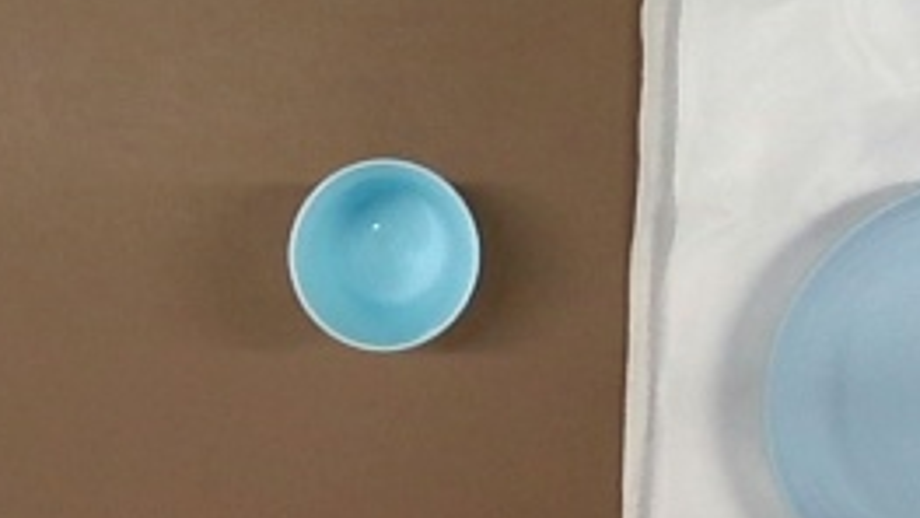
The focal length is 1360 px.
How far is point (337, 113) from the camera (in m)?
0.613
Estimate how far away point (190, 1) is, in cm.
60.8
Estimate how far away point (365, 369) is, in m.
0.631
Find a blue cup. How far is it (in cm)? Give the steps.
Location: (386, 257)
Edges: (288, 255), (480, 255)
Apparent size = 480 - 288 = 192 px
Real size ≈ 8.2 cm
Distance from the camera = focal length × real size / apparent size = 1360 × 8.2 / 192 = 58.1 cm
